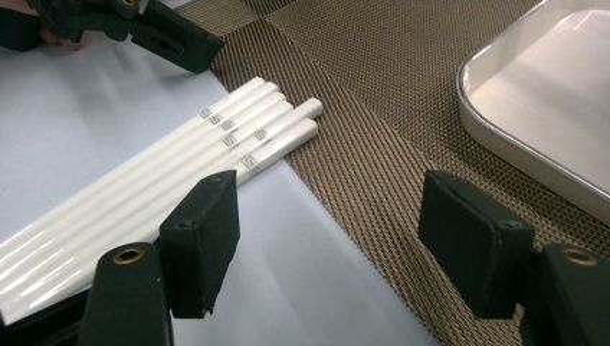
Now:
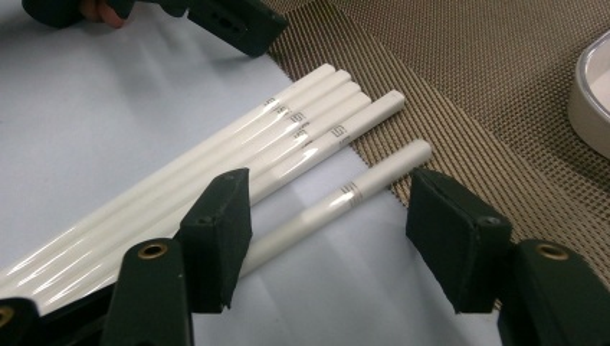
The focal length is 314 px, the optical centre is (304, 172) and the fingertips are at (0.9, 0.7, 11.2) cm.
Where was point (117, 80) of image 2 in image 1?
[73, 97]
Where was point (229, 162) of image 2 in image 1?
[166, 165]
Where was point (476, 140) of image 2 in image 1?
[383, 138]
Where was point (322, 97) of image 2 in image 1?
[251, 106]
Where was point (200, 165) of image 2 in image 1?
[141, 169]
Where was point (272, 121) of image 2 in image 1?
[206, 129]
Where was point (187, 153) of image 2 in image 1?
[130, 160]
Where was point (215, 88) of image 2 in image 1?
[161, 102]
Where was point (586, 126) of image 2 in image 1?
[469, 124]
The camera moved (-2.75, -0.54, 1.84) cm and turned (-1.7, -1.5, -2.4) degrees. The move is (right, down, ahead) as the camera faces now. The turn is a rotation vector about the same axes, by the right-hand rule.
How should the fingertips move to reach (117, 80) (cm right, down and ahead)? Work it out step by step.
Match in image 1: (73, 97)
Lens distortion: small
Corrected for the turn = (73, 97) rotated by (1.7, 1.5, 2.4) degrees = (87, 79)
Parallax in x = 87 - 117 = -30 px
Pixels from centre = 87 - 304 = -217 px
Depth = (focal length × move right - pixels from centre × move ahead) / parallax = (314 × (-2.75) - (-217) × 1.84) / (-30) = (-863.5 - (-399.28)) / (-30) = -464.22 / (-30) = 15.5 cm
Right of the camera = (x - centre x) × depth / focal length = (117 - 304) × 15.5 / 314 = -9.2 cm
Down from the camera = (y - centre y) × depth / focal length = (80 - 172) × 15.5 / 314 = -4.5 cm
Offset = (right, down, depth) - fingertips = (-9.2, -4.5, 15.5) - (0.9, 0.7, 11.2) = (-10.1, -5.2, 4.3) cm
If I closed now, would that point be between the fingertips? no
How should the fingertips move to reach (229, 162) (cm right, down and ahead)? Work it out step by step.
Match in image 1: (166, 165)
Lens distortion: small
Corrected for the turn = (166, 165) rotated by (1.7, 1.5, 2.4) degrees = (176, 150)
Parallax in x = 176 - 229 = -53 px
Pixels from centre = 176 - 304 = -128 px
Depth = (focal length × move right - pixels from centre × move ahead) / parallax = (314 × (-2.75) - (-128) × 1.84) / (-53) = (-863.5 - (-235.52)) / (-53) = -627.98 / (-53) = 11.8 cm
Right of the camera = (x - centre x) × depth / focal length = (229 - 304) × 11.8 / 314 = -2.8 cm
Down from the camera = (y - centre y) × depth / focal length = (162 - 172) × 11.8 / 314 = -0.4 cm
Offset = (right, down, depth) - fingertips = (-2.8, -0.4, 11.8) - (0.9, 0.7, 11.2) = (-3.7, -1.1, 0.6) cm
If I closed now, would that point be between the fingertips? maybe
